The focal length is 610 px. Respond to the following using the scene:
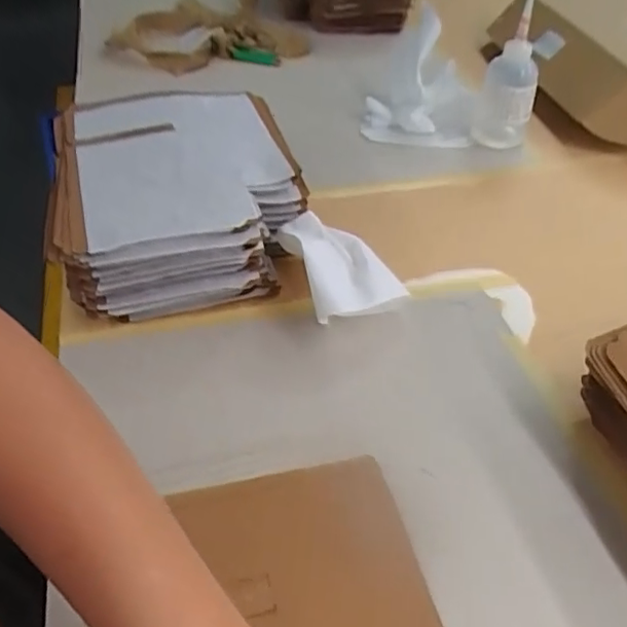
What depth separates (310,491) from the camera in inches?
15.46

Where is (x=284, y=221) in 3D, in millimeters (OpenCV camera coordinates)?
(-26, -80, 529)

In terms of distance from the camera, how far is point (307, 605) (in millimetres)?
361

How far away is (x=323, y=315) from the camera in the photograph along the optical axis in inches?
18.95

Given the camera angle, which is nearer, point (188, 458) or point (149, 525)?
point (149, 525)

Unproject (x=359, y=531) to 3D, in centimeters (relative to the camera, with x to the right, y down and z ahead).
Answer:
(2.9, 13.7, 38.0)

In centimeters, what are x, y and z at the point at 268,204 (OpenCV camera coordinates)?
(-3.8, -9.3, 51.4)

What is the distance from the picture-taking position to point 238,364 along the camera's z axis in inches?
18.70

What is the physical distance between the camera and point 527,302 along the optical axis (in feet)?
1.729

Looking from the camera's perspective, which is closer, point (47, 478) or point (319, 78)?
point (47, 478)

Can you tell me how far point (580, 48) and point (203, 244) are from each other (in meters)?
0.576

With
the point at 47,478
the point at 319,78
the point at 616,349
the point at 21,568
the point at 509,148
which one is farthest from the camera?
the point at 319,78

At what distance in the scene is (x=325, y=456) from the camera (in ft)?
1.385

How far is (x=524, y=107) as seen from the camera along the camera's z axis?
681 millimetres

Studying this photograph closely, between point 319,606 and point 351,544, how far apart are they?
0.132 feet

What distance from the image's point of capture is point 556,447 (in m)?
0.444

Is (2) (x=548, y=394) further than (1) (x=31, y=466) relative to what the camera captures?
Yes

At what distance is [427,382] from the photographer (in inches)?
19.19

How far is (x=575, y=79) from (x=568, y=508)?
0.614 meters

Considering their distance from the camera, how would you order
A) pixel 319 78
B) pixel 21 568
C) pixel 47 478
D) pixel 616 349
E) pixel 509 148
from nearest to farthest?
pixel 47 478 → pixel 616 349 → pixel 21 568 → pixel 509 148 → pixel 319 78

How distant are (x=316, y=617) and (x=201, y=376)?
0.623 ft

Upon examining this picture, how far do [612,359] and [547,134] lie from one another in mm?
419

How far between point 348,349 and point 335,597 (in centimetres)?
19.4
